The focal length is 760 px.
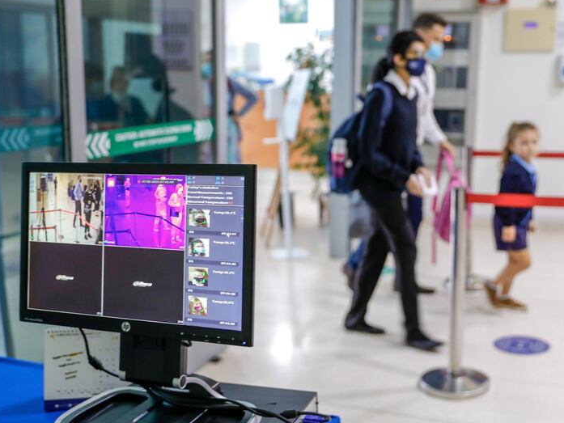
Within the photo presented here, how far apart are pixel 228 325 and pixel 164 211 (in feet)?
0.86

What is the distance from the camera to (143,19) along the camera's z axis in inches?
137

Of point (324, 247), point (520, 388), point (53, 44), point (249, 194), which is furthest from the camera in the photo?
point (324, 247)

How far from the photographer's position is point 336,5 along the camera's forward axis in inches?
221

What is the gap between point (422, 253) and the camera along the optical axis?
613 centimetres

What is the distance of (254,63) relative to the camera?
994 centimetres

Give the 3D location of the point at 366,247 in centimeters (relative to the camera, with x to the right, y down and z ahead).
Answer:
(46, 20, 406)

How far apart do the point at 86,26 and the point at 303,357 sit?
1908 mm

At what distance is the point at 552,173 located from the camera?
7018 millimetres

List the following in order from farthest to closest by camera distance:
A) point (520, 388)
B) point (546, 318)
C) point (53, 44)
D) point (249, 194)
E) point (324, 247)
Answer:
point (324, 247)
point (546, 318)
point (520, 388)
point (53, 44)
point (249, 194)

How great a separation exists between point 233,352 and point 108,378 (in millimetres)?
2189

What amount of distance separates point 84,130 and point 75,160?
0.13 metres

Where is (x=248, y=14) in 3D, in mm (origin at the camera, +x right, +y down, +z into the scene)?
(-436, -2584, 9943)

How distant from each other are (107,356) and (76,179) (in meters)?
0.46

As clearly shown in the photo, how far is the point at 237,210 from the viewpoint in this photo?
4.83ft

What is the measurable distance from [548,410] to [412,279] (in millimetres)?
933

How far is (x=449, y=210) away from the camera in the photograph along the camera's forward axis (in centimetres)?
478

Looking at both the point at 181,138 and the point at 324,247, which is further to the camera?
the point at 324,247

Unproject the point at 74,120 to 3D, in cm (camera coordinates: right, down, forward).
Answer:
(-81, -35, 296)

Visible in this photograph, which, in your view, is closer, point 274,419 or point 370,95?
point 274,419

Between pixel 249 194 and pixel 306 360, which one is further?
pixel 306 360

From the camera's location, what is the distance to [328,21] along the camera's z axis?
20.7 feet

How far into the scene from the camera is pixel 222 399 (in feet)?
5.04
